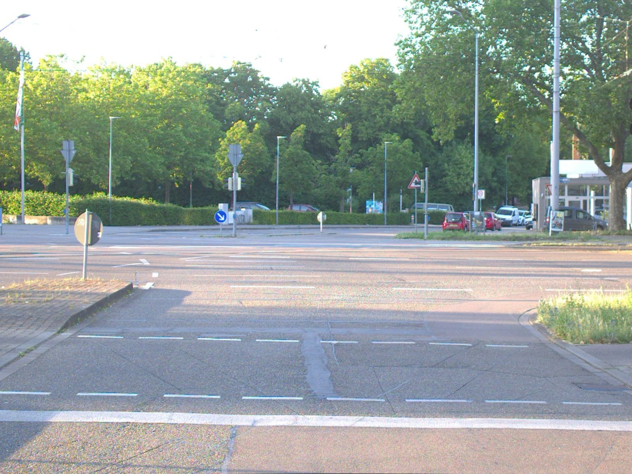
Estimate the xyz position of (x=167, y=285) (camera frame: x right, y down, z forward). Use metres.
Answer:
(-2.76, 0.90, 25.17)

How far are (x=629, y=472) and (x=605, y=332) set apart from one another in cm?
848

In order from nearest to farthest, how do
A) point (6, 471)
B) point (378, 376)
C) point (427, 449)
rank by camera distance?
point (6, 471) < point (427, 449) < point (378, 376)

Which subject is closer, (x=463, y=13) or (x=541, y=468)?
(x=541, y=468)

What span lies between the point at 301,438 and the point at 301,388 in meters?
2.74

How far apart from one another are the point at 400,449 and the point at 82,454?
2105 millimetres

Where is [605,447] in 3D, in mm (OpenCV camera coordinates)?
(1988, 1437, 9269)

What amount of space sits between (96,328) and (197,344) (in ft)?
6.97

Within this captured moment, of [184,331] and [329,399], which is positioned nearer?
[329,399]

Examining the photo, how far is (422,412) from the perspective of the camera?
425 inches

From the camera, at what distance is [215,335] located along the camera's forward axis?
53.9 feet

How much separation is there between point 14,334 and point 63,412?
5.66m

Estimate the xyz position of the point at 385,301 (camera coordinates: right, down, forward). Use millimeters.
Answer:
(1162, 1069, 22519)

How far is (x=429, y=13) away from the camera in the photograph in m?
68.9

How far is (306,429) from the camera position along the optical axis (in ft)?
32.3

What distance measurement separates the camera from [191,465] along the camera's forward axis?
8431mm

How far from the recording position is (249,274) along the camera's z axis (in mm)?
28289

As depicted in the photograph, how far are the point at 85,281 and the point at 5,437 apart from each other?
14.8 m

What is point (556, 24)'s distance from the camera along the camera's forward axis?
65.0 meters

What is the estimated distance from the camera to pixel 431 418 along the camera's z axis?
34.7ft

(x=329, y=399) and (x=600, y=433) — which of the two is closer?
(x=600, y=433)

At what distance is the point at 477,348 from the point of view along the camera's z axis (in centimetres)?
1603

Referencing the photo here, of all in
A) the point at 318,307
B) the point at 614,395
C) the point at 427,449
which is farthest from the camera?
the point at 318,307
